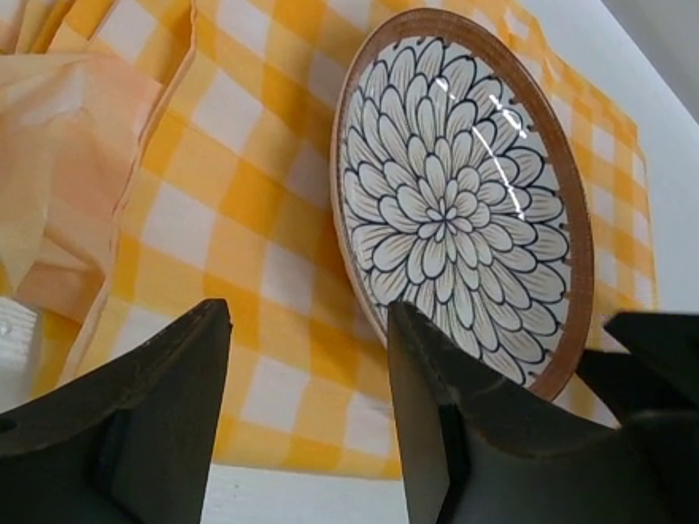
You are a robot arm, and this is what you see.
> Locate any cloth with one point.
column 226, row 207
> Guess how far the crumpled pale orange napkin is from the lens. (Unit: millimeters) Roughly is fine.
About 176 millimetres.
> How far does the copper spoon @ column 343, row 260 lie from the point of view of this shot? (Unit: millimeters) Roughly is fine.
Can't see any copper spoon.
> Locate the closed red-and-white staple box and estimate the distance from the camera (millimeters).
Not in this picture.
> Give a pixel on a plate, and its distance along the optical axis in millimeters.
column 456, row 199, 338 millimetres
